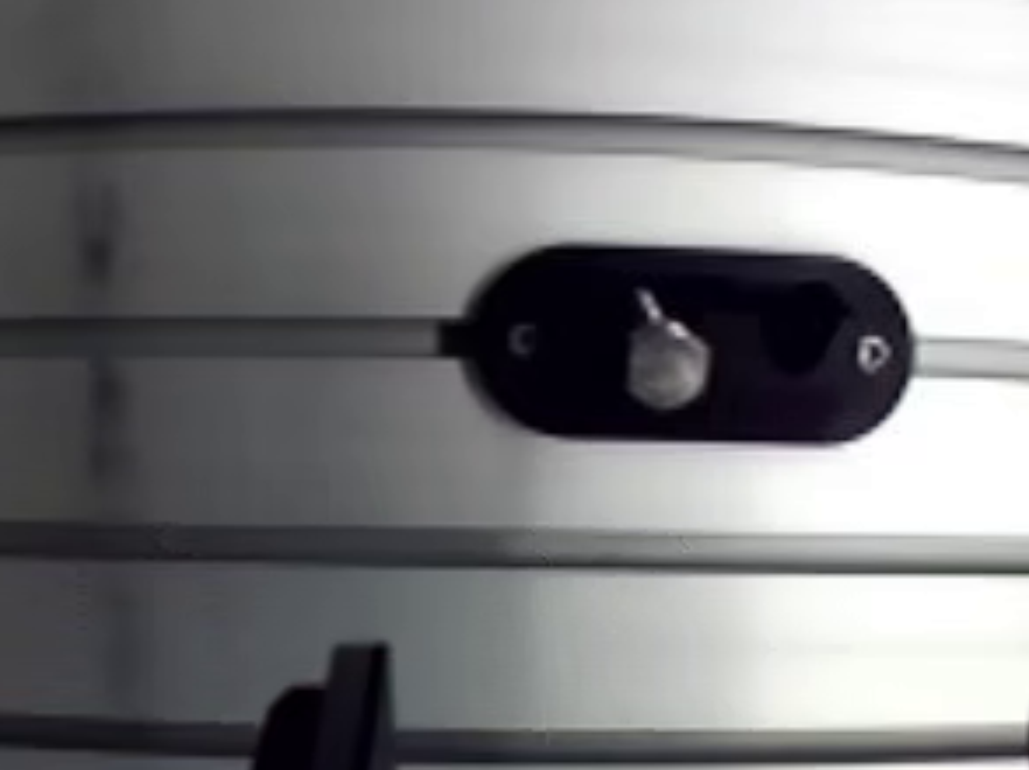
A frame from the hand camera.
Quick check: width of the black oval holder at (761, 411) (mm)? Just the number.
45
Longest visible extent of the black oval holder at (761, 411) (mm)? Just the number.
114
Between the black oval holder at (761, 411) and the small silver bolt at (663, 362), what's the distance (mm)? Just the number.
51
